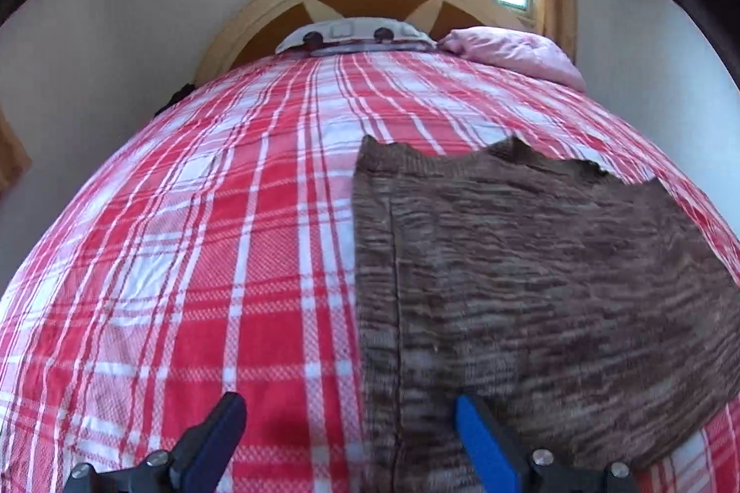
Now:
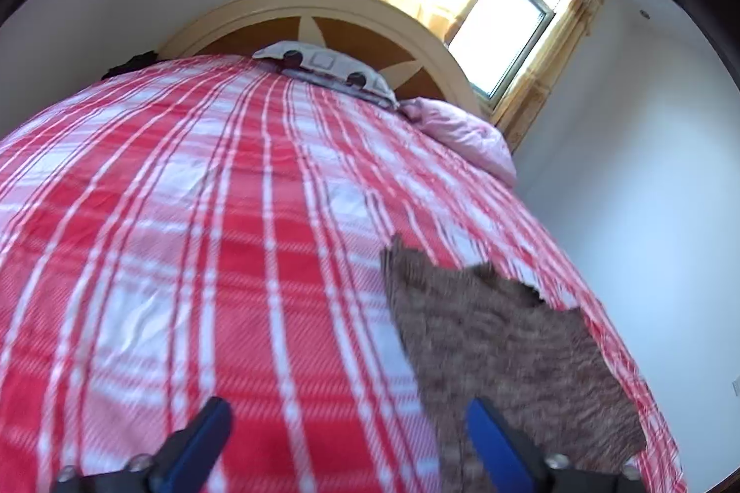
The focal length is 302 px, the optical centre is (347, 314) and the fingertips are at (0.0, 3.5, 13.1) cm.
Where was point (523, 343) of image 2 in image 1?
[566, 215]
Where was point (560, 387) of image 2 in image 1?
[634, 268]
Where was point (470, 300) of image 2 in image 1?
[472, 175]
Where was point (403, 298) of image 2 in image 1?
[366, 188]
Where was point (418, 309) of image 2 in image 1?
[381, 193]
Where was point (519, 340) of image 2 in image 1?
[558, 211]
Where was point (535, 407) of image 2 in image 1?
[583, 287]
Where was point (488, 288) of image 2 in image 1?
[508, 163]
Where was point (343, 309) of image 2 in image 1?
[310, 218]
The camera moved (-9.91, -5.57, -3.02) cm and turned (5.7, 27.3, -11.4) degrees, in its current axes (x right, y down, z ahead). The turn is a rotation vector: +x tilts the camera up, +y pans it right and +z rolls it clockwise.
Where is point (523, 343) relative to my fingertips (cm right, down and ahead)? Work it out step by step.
Same point in image 1: (566, 215)
Lens distortion: too large to triangulate
Depth by eye ≈ 26.2 cm
Right of the camera ≈ 17.4 cm
Down from the camera ≈ 2.9 cm
Offset = (right, down, depth) − fingertips = (17.4, 2.9, 26.2) − (0.0, 3.5, 13.1) = (17.4, -0.6, 13.1) cm
Between the fingers? no
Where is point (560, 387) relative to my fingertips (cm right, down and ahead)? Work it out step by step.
Same point in image 1: (634, 268)
Lens distortion: too large to triangulate
Depth by eye ≈ 25.5 cm
Right of the camera ≈ 22.5 cm
Down from the camera ≈ 7.7 cm
Offset = (right, down, depth) − fingertips = (22.5, 7.7, 25.5) − (0.0, 3.5, 13.1) = (22.5, 4.2, 12.4) cm
Between the fingers? no
